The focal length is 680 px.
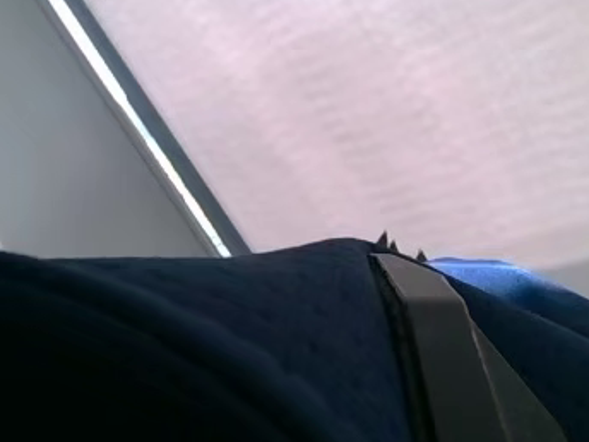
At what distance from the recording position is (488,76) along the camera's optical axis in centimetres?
67.7

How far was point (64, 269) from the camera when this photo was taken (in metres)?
0.075

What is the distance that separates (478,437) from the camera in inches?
2.63

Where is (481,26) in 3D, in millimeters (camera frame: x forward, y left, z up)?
(655, -177, 184)

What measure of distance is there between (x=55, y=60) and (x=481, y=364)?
93.2cm

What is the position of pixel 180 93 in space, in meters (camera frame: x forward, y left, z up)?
(0.839, 0.142, 0.158)

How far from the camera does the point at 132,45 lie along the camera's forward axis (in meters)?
0.831

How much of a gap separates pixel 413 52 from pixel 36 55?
524mm

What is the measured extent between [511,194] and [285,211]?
0.278 metres

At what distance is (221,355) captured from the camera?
7.1cm

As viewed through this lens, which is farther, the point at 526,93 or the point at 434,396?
the point at 526,93

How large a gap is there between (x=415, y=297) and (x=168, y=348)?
0.099 feet

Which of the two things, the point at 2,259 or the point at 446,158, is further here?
the point at 446,158

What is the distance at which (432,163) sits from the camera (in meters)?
0.753

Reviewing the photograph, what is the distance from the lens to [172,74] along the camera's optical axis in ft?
2.728

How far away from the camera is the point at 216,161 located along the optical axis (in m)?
0.870

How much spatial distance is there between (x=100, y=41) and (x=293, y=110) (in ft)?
0.886

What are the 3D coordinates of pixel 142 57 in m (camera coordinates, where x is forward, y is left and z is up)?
(0.833, 0.188, 0.202)

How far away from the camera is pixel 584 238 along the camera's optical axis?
29.04 inches

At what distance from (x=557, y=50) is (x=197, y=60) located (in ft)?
1.300

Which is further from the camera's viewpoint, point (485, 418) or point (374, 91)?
point (374, 91)
